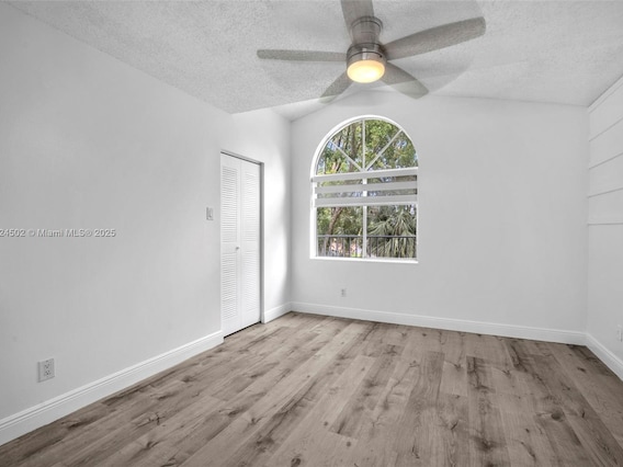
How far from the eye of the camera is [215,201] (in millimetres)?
3510

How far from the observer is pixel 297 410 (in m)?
2.23

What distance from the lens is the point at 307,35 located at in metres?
2.38

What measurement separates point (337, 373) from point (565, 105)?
3.53m

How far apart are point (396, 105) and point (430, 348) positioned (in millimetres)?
2896

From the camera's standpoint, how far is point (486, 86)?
3322 mm

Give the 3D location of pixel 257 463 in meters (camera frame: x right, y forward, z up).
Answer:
(-0.28, 1.74, -1.18)

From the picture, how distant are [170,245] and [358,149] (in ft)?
9.15

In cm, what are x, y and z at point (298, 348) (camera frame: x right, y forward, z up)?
(-12, 340, -116)

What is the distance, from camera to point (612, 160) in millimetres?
2781

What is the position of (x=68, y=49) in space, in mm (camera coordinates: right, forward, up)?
(-1574, 2257, 1194)

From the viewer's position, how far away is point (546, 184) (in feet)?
11.4

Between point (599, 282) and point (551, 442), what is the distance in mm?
1945

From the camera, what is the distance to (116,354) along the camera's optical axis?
2574 millimetres

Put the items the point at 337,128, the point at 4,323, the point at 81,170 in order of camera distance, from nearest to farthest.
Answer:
the point at 4,323 < the point at 81,170 < the point at 337,128

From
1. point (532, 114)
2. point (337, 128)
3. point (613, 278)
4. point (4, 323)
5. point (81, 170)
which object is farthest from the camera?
point (337, 128)

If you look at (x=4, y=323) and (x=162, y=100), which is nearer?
(x=4, y=323)

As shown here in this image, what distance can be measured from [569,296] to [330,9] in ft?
11.7

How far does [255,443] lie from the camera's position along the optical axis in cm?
190

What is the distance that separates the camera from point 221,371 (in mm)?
2880

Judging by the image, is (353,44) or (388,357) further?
(388,357)

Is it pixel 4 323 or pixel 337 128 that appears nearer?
pixel 4 323

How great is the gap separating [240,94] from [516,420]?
3330 mm
